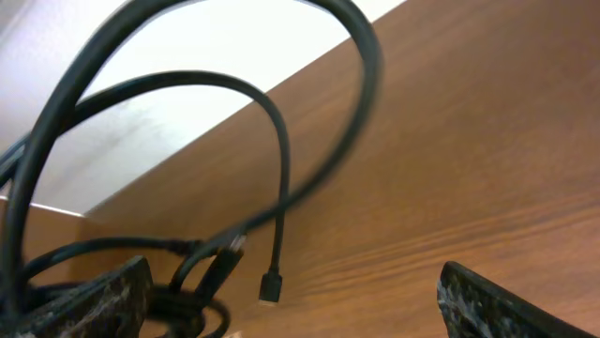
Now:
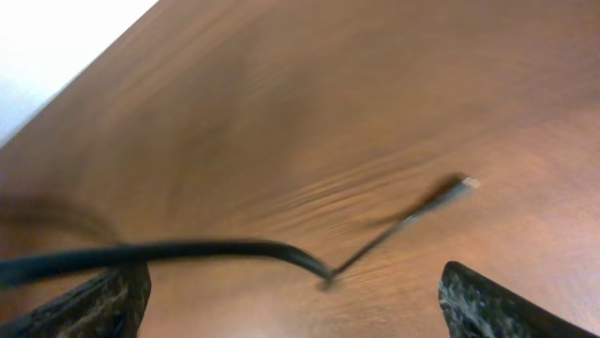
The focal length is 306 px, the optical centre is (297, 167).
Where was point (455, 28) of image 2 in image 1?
[550, 114]
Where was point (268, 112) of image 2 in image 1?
[370, 174]
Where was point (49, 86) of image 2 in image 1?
[177, 142]
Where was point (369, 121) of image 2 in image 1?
[469, 187]
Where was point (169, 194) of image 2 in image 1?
[267, 239]
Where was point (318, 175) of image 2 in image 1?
[417, 231]
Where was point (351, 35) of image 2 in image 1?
[450, 116]
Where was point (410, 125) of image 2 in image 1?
[510, 192]
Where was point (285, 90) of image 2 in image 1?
[387, 157]
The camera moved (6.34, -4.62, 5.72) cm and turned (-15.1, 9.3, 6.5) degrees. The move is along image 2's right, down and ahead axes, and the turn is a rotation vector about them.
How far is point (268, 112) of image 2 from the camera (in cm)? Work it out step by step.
Same point in image 1: (370, 174)
Lens distortion: small
With the camera's turn undone = (370, 174) rotated by (15.1, -9.3, -6.5) degrees = (316, 87)
Parallax in x = 316 - 268 = 48 px
Pixels from centre = 316 - 297 = 19 px
Depth = (focal length · move right - pixels from centre · move ahead) / parallax = (306 · 6.34 - 19 · 5.72) / 48 = (1940.04 - 108.68) / 48 = 1831.36 / 48 = 38.2 cm
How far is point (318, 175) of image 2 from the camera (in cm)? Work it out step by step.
Same point in image 1: (417, 231)
Lens distortion: small
With the camera's turn undone = (417, 231) rotated by (15.1, -9.3, -6.5) degrees = (363, 138)
Parallax in x = 363 - 318 = 45 px
Pixels from centre = 363 - 297 = 66 px
Depth = (focal length · move right - pixels from centre · move ahead) / parallax = (306 · 6.34 - 66 · 5.72) / 45 = (1940.04 - 377.52) / 45 = 1562.52 / 45 = 34.7 cm
